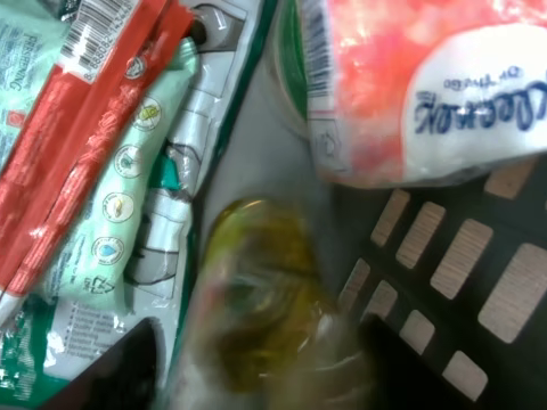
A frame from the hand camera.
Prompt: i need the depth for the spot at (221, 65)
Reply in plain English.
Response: It's 0.154 meters away.

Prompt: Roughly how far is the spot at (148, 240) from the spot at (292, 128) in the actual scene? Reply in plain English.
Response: Looks like 0.084 meters.

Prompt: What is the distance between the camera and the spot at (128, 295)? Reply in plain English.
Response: I'd say 0.169 meters.

